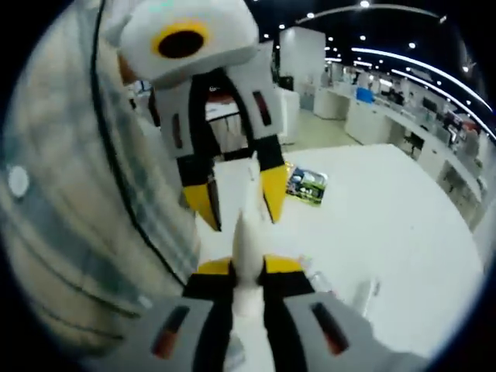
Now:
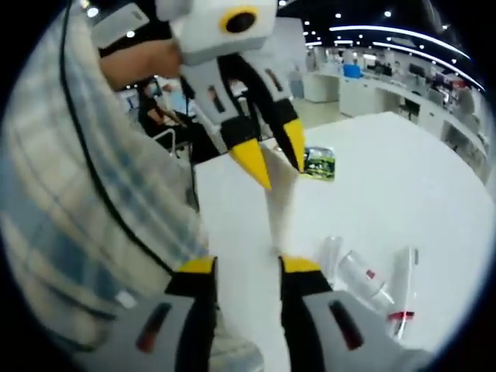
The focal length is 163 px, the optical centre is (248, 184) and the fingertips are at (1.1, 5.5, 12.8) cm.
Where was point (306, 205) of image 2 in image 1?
[290, 225]
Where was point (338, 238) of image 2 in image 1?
[310, 258]
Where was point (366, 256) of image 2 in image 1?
[331, 278]
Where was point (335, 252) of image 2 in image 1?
[305, 270]
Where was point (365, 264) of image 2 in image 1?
[329, 285]
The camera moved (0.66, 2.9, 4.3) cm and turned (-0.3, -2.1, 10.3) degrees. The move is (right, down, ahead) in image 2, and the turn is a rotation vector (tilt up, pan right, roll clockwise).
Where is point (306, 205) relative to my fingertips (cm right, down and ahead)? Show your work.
Same point in image 1: (290, 225)
Lens distortion: small
Without the rotation = (290, 225) rotated by (0.3, 2.1, -10.3) degrees = (303, 216)
Shift in y = 216 - 205 = 11 px
Pixels from centre = 216 - 184 = 32 px
Depth = (focal length × move down - pixels from centre × move ahead) / shift = (163 × 2.9 - 32 × 4.3) / 11 = (472.7 - 137.6) / 11 = 335.1 / 11 = 30.5 cm
Right of the camera ≈ 11.5 cm
Down from the camera ≈ 4.2 cm
Offset = (right, down, depth) - fingertips = (11.5, 4.2, 30.5) - (1.1, 5.5, 12.8) = (10.4, -1.3, 17.7) cm
Between the fingers? no
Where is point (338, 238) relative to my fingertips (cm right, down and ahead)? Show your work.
Same point in image 1: (310, 258)
Lens distortion: too large to triangulate
Depth by eye ≈ 21.6 cm
Right of the camera ≈ 14.1 cm
Down from the camera ≈ 8.4 cm
Offset = (right, down, depth) - fingertips = (14.1, 8.4, 21.6) - (1.1, 5.5, 12.8) = (13.0, 2.9, 8.8) cm
Between the fingers? no
